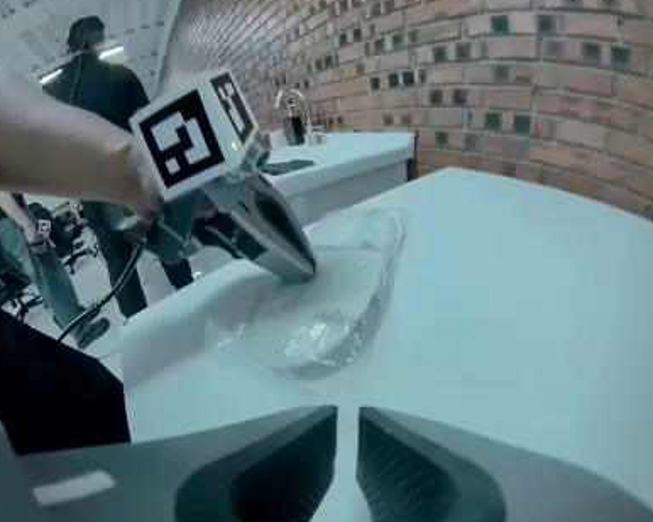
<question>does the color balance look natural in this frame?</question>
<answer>No, the whole image has a cool teal tint.</answer>
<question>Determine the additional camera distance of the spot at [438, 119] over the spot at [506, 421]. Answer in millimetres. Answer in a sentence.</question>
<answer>Compared with the spot at [506, 421], the spot at [438, 119] is farther from the lens by 534 mm.</answer>
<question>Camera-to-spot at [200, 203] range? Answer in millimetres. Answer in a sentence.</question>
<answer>From the viewpoint of this photo, the spot at [200, 203] is 184 mm away.</answer>
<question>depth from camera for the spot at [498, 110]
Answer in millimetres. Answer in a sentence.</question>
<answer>From the lens, the spot at [498, 110] is about 515 mm away.</answer>
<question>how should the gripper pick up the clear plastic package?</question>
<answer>Pinch a loose edge gently.</answer>
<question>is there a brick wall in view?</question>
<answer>Yes, a brick wall runs along the back.</answer>
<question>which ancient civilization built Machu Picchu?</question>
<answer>The Inca built Machu Picchu in the 15th century.</answer>
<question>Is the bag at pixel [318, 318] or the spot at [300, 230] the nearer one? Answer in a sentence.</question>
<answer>Comparing the bag at pixel [318, 318] with the spot at [300, 230], the nearer to the camera is the bag at pixel [318, 318].</answer>
